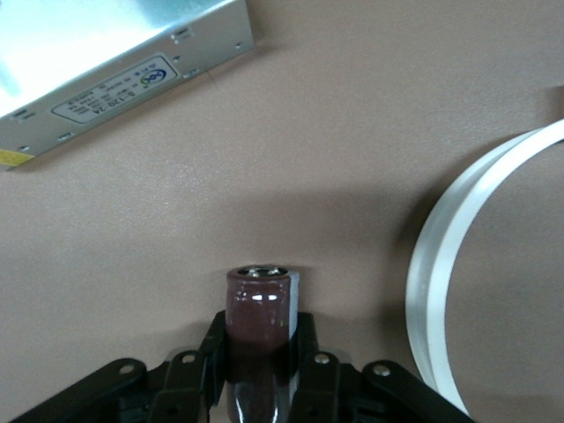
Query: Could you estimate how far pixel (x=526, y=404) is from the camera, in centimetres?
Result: Relative to the camera, pixel (x=526, y=404) sits at a depth of 15.9 centimetres.
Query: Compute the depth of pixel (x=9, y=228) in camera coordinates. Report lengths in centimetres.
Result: In camera coordinates, pixel (x=9, y=228) has a depth of 15.8 centimetres.
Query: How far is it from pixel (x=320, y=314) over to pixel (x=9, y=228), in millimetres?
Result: The Euclidean distance from pixel (x=320, y=314) to pixel (x=9, y=228) measures 150 millimetres.
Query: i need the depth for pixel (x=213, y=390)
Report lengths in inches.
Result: The depth of pixel (x=213, y=390) is 5.0 inches.
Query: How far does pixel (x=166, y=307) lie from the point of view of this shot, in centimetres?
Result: Pixel (x=166, y=307) appears at a camera distance of 15.9 centimetres.
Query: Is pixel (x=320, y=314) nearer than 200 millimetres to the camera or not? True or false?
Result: True.
